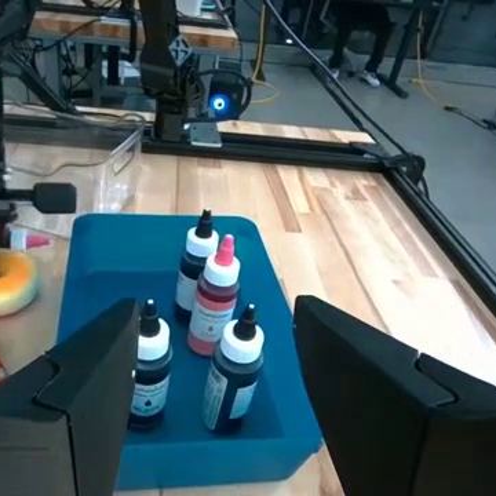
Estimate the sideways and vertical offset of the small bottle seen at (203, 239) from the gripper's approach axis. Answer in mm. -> 5mm to the right, then 73mm down.
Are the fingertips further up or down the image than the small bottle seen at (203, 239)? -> Down.
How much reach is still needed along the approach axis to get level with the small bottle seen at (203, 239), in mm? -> 261mm.
